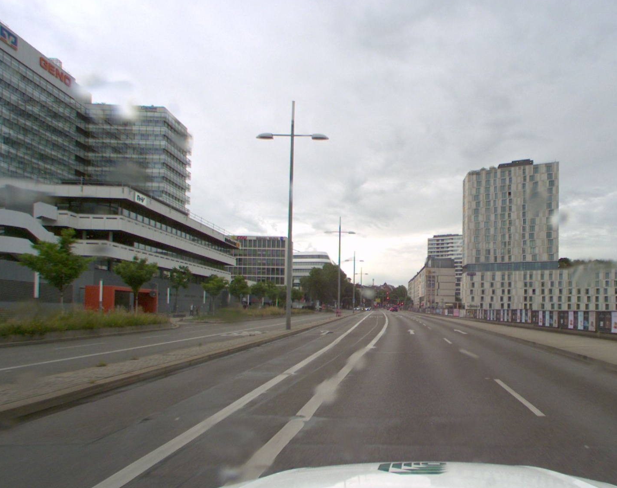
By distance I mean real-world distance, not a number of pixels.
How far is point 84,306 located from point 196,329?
2696 centimetres

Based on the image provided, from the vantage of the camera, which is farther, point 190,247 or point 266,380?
point 190,247

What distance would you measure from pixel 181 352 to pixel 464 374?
9578mm

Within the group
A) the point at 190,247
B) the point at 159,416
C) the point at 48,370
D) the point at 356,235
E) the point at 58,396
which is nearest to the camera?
the point at 159,416

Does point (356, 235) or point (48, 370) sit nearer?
point (48, 370)

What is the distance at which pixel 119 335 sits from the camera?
97.4 ft

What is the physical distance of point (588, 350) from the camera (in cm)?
1148

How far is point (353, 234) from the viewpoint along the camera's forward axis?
62.7 metres

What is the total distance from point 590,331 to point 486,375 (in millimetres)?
11032

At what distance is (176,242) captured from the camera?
82147 millimetres

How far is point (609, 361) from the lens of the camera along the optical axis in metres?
9.07

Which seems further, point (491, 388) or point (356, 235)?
point (356, 235)

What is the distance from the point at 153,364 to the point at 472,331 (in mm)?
20951

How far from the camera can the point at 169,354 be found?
46.4ft

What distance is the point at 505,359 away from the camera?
1137 centimetres

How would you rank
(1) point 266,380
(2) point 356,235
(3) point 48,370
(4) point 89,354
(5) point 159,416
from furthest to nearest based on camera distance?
(2) point 356,235, (4) point 89,354, (3) point 48,370, (1) point 266,380, (5) point 159,416

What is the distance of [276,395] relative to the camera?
755cm

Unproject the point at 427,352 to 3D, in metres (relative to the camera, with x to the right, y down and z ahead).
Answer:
(4.17, 3.71, 13.84)

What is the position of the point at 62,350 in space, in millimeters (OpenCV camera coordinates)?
(-9952, 4589, 20158)

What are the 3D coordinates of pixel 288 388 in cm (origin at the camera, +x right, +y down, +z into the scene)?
(-34, 281, 829)

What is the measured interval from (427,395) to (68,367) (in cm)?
1109

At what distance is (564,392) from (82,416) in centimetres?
784

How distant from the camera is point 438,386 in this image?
301 inches
